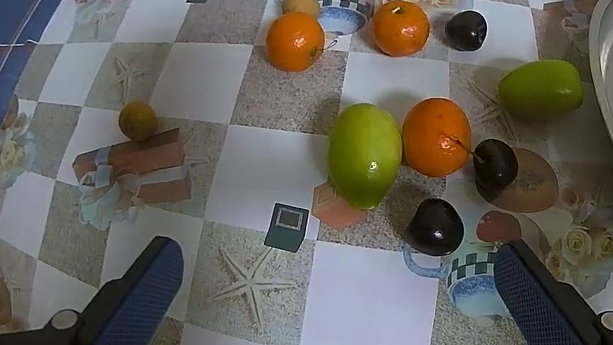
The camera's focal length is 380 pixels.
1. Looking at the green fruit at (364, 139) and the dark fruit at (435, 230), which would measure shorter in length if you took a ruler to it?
The dark fruit
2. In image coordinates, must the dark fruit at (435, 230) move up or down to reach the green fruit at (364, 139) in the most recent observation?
Up
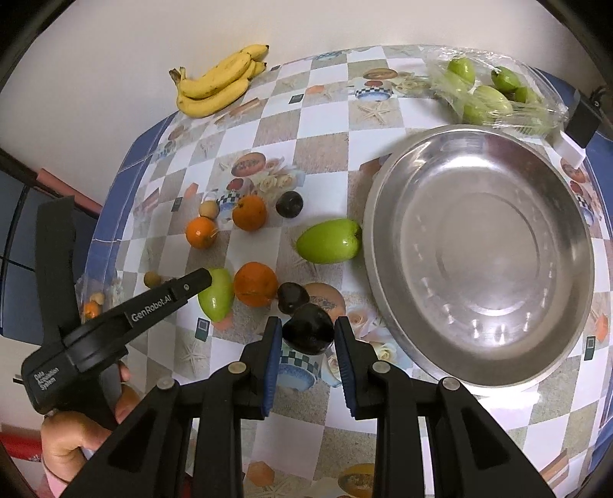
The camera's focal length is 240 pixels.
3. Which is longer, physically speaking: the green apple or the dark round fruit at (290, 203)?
The green apple
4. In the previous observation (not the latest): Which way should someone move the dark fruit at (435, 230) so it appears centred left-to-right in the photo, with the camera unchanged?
Left
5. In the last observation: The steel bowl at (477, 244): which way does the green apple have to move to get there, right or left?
Right
